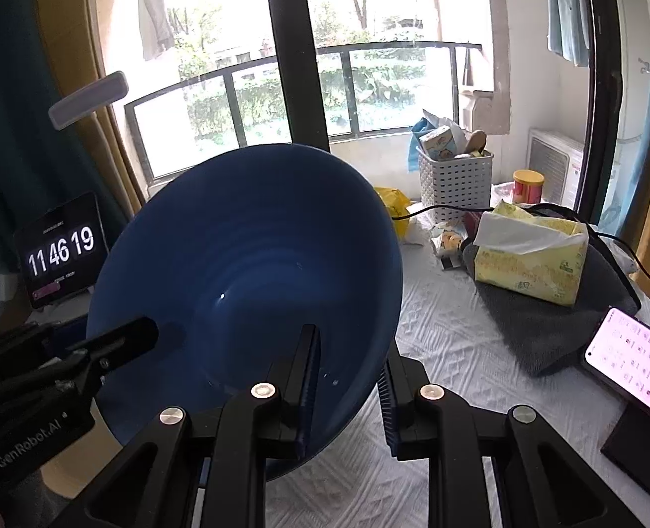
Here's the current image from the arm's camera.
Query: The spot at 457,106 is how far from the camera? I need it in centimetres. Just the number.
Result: 182
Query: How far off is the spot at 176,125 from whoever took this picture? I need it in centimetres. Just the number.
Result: 172
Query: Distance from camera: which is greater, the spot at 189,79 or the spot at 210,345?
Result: spot at 189,79
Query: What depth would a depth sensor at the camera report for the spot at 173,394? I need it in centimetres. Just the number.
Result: 14
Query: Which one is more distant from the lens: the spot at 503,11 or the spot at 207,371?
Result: spot at 503,11
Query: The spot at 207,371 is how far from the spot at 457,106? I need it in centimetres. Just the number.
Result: 227
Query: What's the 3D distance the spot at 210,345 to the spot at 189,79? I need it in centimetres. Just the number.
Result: 199
